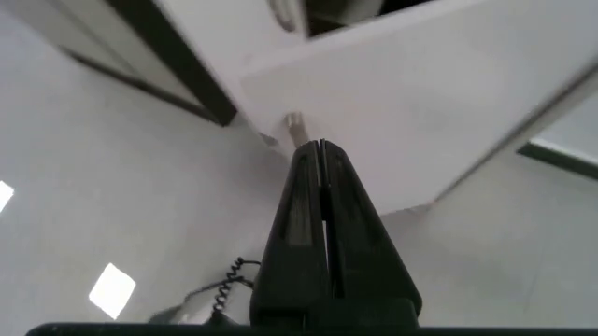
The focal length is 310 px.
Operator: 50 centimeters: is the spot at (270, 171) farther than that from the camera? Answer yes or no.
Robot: yes
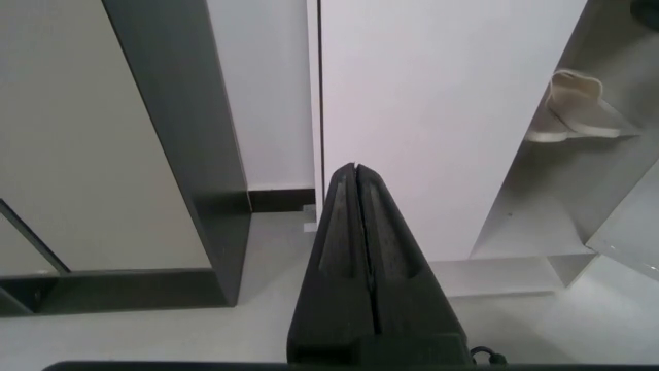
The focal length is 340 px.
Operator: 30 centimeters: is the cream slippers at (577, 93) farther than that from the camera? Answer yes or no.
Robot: yes
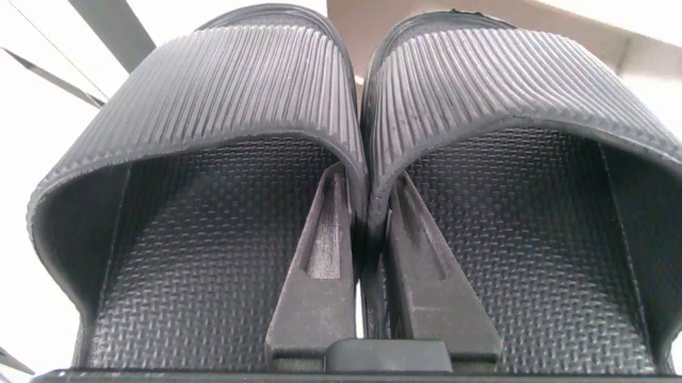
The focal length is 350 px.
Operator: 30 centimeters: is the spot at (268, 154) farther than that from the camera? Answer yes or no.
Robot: no
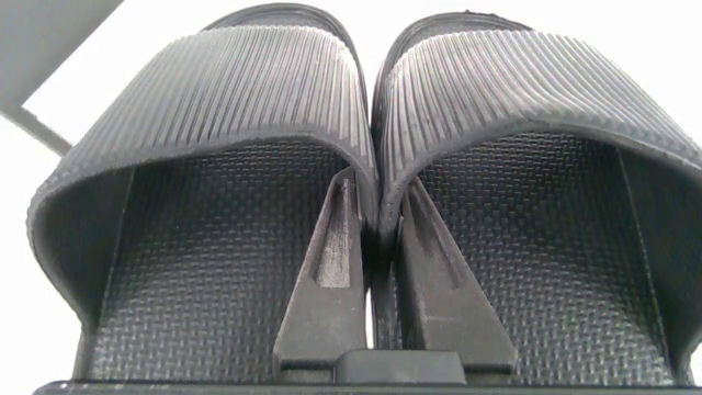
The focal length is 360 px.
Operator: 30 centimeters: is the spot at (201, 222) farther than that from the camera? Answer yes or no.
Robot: no
